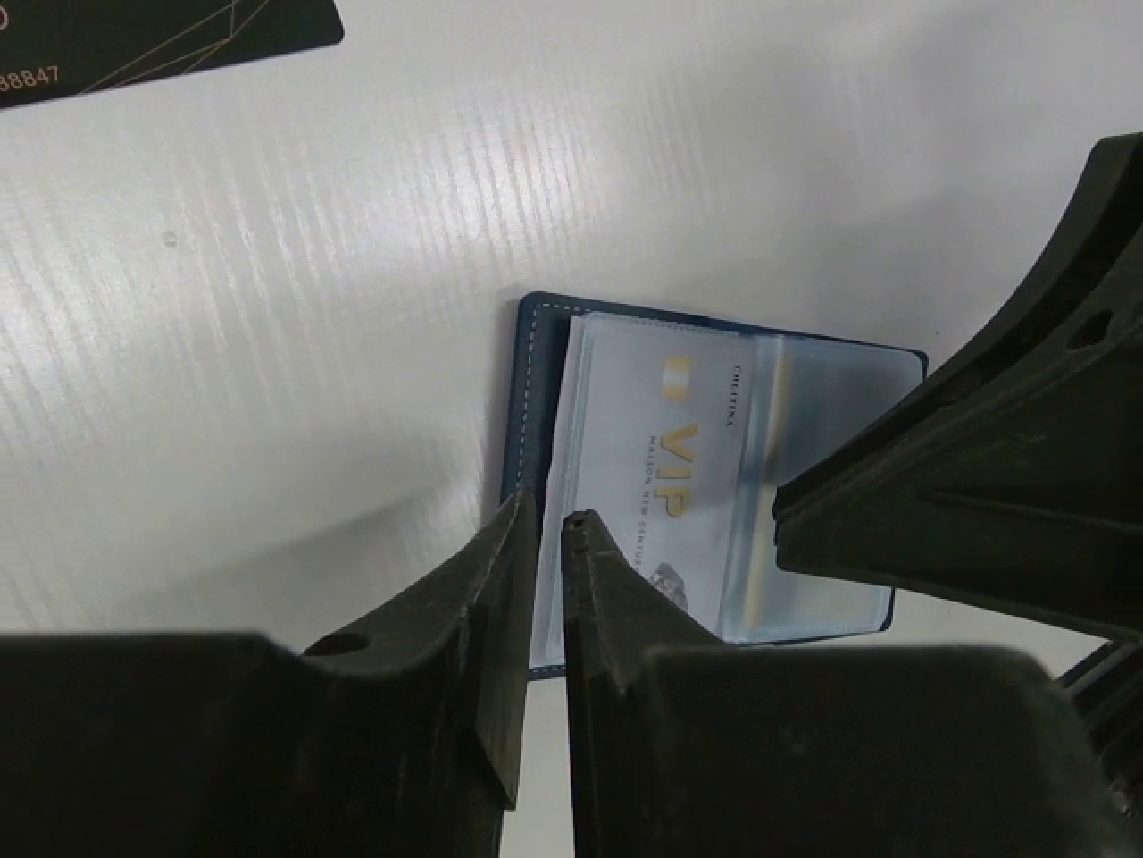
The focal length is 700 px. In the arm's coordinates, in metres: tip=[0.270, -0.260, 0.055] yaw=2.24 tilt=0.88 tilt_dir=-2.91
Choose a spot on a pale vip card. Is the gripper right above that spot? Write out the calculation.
Pale vip card: at (670, 474)
Going straight down, the gripper lands at: (482, 495)
Gap right in the image ≈ 0.052 m
Gap up in the image ≈ 0.004 m
Image right, in the arm's axes = (cos(yaw), sin(yaw)) = (cos(2.24), sin(2.24)) = (-0.620, 0.784)
Image up, in the arm's axes = (-sin(yaw), cos(yaw)) = (-0.784, -0.620)
Move = gap right × image right + gap up × image up = 0.052 × (-0.620, 0.784) + 0.004 × (-0.784, -0.620) = (-0.035, 0.038) m
Goal = tip + move = (0.270, -0.260) + (-0.035, 0.038) = (0.235, -0.222) m
Length of the move = √((-0.035)² + 0.038²) = 0.052 m
Lined up (within 0.02 m)? 0.052 ≥ 0.02, so no
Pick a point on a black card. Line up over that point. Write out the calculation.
Black card: at (161, 36)
Going straight down, the gripper lands at: (482, 495)
Gap right in the image ≈ -0.069 m
Gap up in the image ≈ 0.101 m
Image right, in the arm's axes = (cos(yaw), sin(yaw)) = (cos(2.24), sin(2.24)) = (-0.620, 0.784)
Image up, in the arm's axes = (-sin(yaw), cos(yaw)) = (-0.784, -0.620)
Move = gap right × image right + gap up × image up = -0.069 × (-0.620, 0.784) + 0.101 × (-0.784, -0.620) = (-0.036, -0.117) m
Goal = tip + move = (0.270, -0.260) + (-0.036, -0.117) = (0.234, -0.377) m
Length of the move = √((-0.036)² + (-0.117)²) = 0.122 m
Lined up before moving (within 0.02 m)? 0.122 ≥ 0.02, so no
